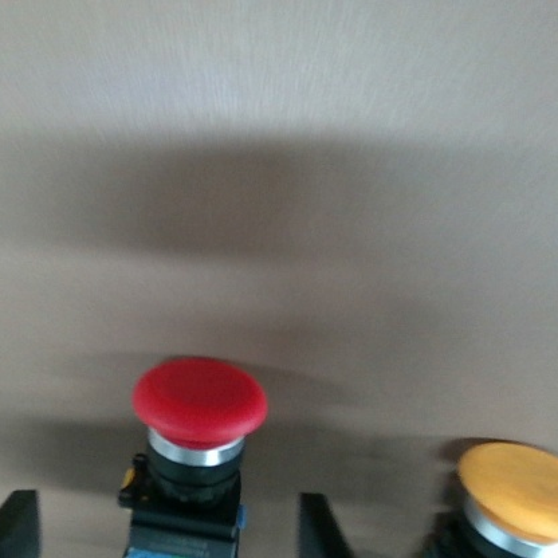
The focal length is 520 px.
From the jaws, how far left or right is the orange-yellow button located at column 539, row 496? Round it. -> Right by 0.10 meters
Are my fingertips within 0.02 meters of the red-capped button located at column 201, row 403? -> No
